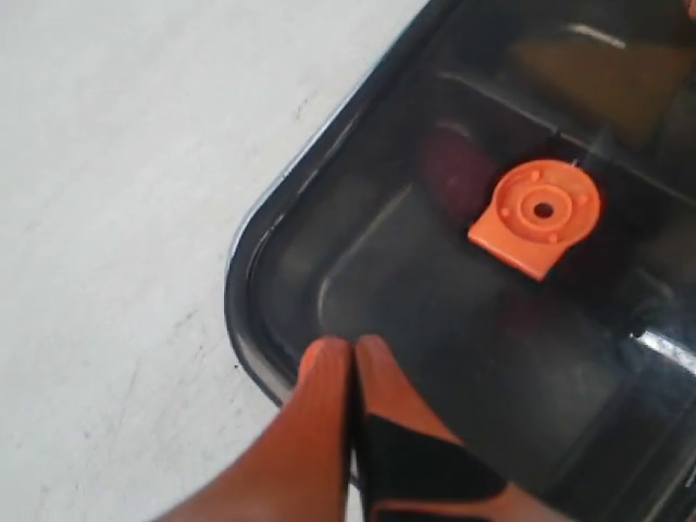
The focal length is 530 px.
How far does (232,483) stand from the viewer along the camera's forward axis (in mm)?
66

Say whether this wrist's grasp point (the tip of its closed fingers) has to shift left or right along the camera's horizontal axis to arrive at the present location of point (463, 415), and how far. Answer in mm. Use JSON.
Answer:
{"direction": "right", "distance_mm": 44}

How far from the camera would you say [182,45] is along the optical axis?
1.090ft

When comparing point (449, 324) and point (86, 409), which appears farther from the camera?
point (86, 409)

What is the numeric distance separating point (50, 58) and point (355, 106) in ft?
0.832

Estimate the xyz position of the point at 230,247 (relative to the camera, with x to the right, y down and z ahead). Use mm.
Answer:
(-59, 5, 269)

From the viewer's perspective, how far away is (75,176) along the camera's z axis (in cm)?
31.0

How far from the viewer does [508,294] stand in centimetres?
22.1

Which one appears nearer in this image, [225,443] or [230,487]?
[230,487]

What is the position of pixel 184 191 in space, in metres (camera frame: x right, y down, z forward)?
(-0.087, -0.024, 0.288)

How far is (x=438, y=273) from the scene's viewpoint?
0.232 metres

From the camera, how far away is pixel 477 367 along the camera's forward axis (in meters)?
0.215

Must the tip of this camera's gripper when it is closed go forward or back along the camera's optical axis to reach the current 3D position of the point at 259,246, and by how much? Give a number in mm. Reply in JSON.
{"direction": "forward", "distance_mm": 82}

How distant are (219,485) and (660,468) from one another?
0.176 m

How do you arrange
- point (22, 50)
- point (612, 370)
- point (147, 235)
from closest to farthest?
point (612, 370), point (147, 235), point (22, 50)

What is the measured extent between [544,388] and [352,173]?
114mm

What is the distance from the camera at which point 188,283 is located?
266 mm

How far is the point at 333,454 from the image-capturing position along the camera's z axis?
7.3 cm

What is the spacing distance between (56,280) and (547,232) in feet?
0.801

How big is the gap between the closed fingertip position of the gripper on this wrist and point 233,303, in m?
0.085

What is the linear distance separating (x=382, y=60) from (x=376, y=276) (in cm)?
9.2

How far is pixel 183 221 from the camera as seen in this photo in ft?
0.922

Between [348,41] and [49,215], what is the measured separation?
19.4 centimetres

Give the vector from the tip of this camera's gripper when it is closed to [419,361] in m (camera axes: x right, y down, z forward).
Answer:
(0.028, 0.020, 0.102)

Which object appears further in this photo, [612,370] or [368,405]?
[612,370]

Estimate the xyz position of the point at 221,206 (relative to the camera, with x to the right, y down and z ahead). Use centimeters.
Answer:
(-6.5, -1.6, 27.9)

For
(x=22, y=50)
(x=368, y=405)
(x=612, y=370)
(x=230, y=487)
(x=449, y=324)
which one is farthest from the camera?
(x=22, y=50)
